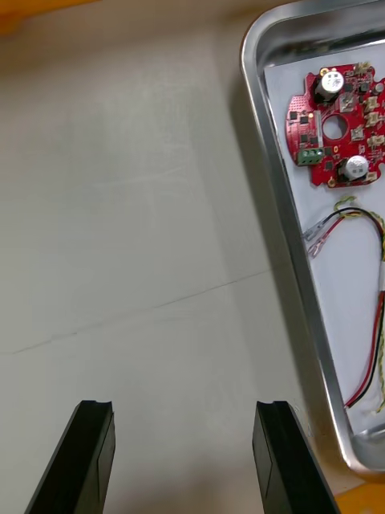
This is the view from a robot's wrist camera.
Query: how long is the thing, the green connector
Measure in cm. A rough figure will do. Use a full sentence.
Result: At full length, the green connector measures close to 2 cm.
Query: how wide would u say the green connector is
Measure in cm. A rough figure will do. Use a full sentence.
Result: The physical width of the green connector comes out to 1 cm.
Query: For this image, determine the depth of the circuit board. Measure in cm. A rough figure will do. Use a full sentence.
Result: The circuit board lies at roughly 24 cm from the camera.
Query: How long would a straight line from the circuit board @ 361,106 to the green connector @ 306,156 be? Measure in cm. A rough figure will do. Use a full sentence.
Result: The vector from the circuit board @ 361,106 to the green connector @ 306,156 has a length of 6 cm.
